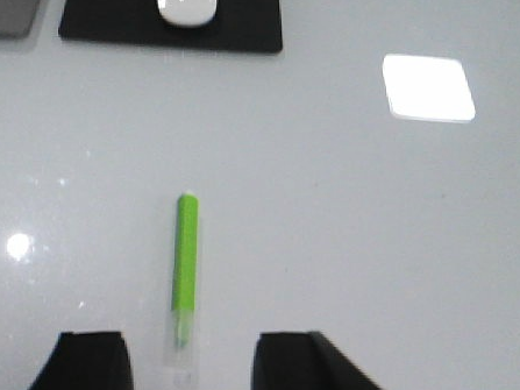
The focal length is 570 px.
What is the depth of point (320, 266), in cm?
40.8
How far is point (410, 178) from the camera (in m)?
0.456
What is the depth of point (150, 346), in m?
0.369
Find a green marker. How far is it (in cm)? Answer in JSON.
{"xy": [185, 252], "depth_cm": 39.5}
